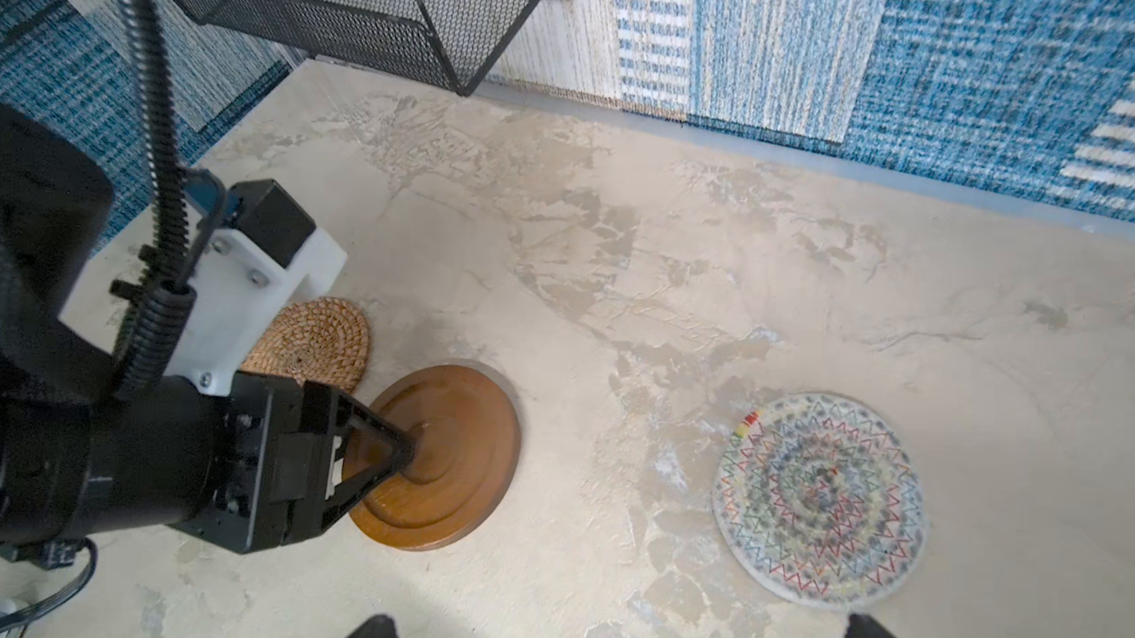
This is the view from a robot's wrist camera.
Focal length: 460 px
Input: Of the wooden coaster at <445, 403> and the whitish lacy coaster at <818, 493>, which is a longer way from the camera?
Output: the wooden coaster
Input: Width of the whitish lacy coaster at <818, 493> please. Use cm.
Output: 11 centimetres
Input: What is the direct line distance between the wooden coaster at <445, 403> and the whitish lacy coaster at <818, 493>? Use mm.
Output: 227 millimetres
